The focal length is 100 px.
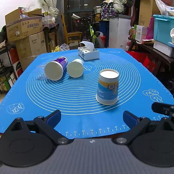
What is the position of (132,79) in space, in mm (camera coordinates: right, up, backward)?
(184, 33, -378)

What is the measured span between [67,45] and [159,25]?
1.73m

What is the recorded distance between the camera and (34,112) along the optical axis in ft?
0.85

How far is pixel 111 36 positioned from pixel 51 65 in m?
1.85

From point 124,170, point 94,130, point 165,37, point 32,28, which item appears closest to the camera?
point 124,170

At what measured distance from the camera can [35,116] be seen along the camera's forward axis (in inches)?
9.73

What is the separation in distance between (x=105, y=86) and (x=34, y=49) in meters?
1.14

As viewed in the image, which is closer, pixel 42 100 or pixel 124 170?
pixel 124 170

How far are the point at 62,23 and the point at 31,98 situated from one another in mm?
2101

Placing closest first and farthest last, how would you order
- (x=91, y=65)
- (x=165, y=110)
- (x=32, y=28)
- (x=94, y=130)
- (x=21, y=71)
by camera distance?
(x=165, y=110) < (x=94, y=130) < (x=91, y=65) < (x=32, y=28) < (x=21, y=71)

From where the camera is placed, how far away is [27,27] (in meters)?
0.82

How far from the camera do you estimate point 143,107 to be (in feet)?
0.83

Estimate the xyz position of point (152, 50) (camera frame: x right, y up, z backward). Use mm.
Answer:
(617, 354, -761)

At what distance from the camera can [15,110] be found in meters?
0.26

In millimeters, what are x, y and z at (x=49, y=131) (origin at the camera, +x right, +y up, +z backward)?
(-29, -35, -69)

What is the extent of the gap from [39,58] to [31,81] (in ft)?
1.03

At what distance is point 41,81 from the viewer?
39.1 cm

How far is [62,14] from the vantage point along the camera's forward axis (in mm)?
1621

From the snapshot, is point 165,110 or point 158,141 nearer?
point 158,141

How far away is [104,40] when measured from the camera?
7.082 feet

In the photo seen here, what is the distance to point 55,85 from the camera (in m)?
0.36

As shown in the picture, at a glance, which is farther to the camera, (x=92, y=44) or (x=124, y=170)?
(x=92, y=44)

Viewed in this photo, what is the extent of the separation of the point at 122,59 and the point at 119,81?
0.807ft
